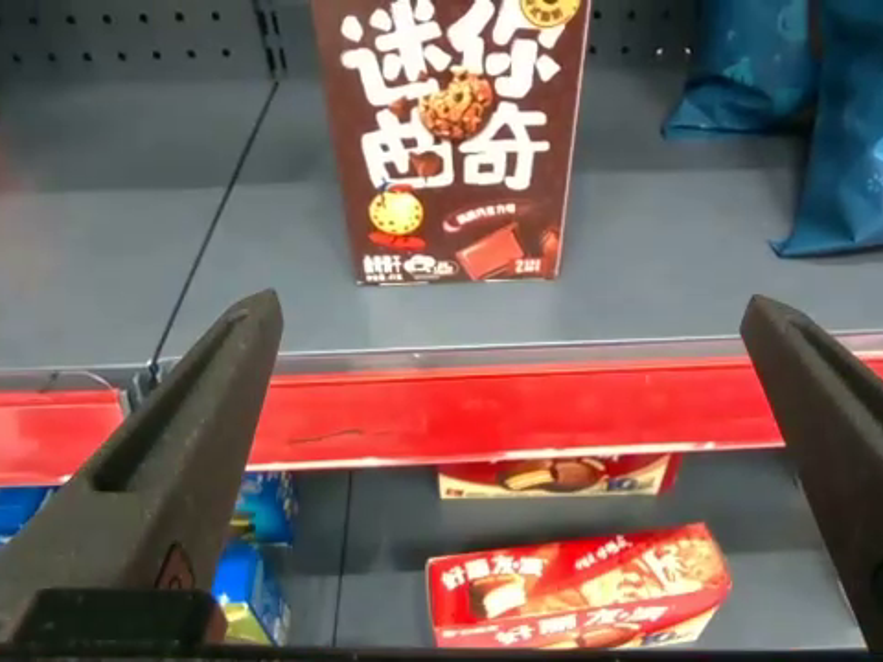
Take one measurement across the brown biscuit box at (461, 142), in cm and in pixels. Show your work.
True span ~ 9.6 cm
Edges: (333, 142), (571, 142)
Span in the image = 571 - 333 = 238 px
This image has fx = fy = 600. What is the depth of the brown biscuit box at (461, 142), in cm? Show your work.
Distance = focal length * true span / span in the image = 600 * 9.6 / 238 = 24.2 cm
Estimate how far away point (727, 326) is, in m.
0.26
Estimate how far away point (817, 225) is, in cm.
28.9
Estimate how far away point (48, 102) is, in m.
0.42
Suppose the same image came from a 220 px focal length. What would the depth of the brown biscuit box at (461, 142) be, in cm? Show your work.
Distance = focal length * true span / span in the image = 220 * 9.6 / 238 = 8.9 cm
